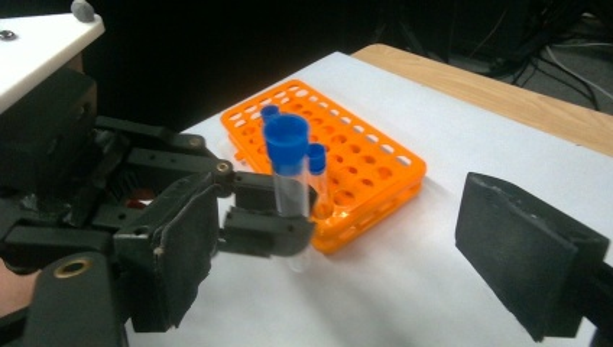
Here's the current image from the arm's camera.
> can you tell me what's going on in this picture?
a black robot gripper is holding a clear tube with a blue cap in front of an orange rack that has more capped tubes in it.
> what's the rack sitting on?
a white surface on a wooden table
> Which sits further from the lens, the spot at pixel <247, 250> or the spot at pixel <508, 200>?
The spot at pixel <247, 250>.
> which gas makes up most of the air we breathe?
nitrogen
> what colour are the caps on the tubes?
blue
